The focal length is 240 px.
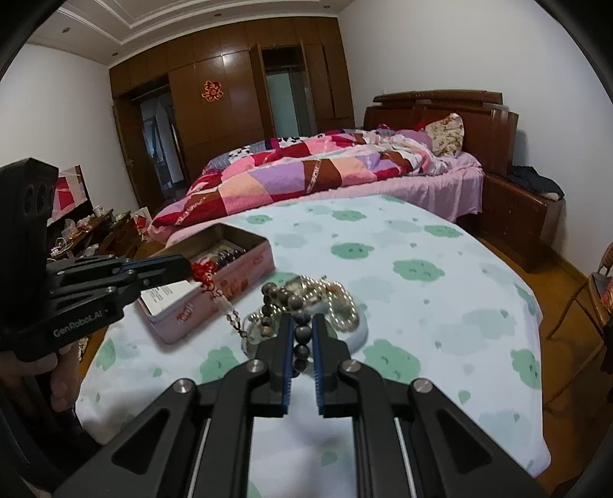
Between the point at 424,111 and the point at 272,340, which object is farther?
the point at 424,111

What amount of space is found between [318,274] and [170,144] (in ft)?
16.541

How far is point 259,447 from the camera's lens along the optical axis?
13.7cm

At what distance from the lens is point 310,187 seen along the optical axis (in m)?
1.042

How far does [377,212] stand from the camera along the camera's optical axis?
0.439 meters

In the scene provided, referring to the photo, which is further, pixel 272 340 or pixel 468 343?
pixel 468 343

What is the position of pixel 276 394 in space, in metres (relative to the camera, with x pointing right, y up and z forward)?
(-0.008, -0.045, 0.070)

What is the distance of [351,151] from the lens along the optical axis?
1239 mm

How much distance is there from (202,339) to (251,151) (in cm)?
204.8

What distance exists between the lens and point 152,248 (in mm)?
1967

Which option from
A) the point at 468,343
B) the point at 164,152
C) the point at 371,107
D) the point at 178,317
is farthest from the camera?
the point at 164,152

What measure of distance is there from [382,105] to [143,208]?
10.937 ft

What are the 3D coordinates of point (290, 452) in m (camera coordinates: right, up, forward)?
(-0.007, -0.141, 0.131)

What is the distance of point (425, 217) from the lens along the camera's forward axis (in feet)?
1.300

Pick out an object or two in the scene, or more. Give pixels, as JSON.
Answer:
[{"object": "red-knot charm", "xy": [203, 274]}]

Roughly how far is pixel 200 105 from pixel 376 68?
7.921ft

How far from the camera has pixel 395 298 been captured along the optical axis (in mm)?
256

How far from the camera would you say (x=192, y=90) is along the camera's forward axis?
7.764 feet
